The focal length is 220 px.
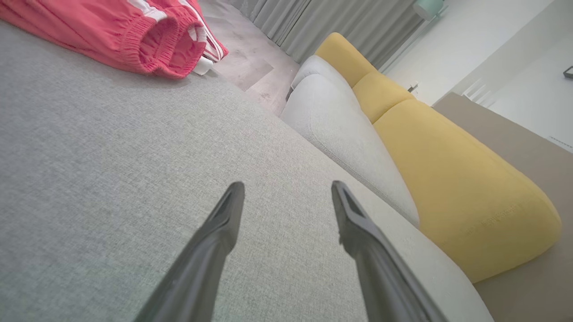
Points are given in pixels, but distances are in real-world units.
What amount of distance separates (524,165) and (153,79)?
55.05 inches

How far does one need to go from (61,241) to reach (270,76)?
2085 mm

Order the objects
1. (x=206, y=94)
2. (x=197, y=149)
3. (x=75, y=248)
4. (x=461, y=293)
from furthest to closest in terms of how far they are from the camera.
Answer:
(x=461, y=293) → (x=206, y=94) → (x=197, y=149) → (x=75, y=248)

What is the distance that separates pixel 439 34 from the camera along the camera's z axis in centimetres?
241.9

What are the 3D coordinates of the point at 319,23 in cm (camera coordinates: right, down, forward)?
(47.8, -219.5, 319.3)

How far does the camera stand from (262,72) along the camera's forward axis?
1.90 m

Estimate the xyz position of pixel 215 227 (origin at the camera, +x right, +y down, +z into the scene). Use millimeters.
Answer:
(-26, 21, 79)

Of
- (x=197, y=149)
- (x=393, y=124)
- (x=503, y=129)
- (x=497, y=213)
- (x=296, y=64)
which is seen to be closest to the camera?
(x=197, y=149)

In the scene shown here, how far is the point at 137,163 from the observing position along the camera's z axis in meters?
0.17

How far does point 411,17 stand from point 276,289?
4.08m

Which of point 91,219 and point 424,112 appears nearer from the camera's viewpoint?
point 91,219

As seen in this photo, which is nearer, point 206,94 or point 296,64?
point 206,94

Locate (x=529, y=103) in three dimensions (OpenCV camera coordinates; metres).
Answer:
(1.609, -0.447, 1.361)

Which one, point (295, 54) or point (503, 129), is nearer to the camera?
point (503, 129)

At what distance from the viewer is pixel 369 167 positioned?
2.311 ft

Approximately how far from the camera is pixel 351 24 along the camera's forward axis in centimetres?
316.4

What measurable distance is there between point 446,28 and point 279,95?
7.163 ft

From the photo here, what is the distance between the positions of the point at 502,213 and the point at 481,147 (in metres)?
0.33

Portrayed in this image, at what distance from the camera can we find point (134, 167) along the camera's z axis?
0.550ft

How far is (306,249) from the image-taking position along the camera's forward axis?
223 millimetres

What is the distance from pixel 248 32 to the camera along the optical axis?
103.41 inches

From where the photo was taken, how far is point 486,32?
5.643 feet

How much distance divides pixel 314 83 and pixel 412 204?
79.5cm
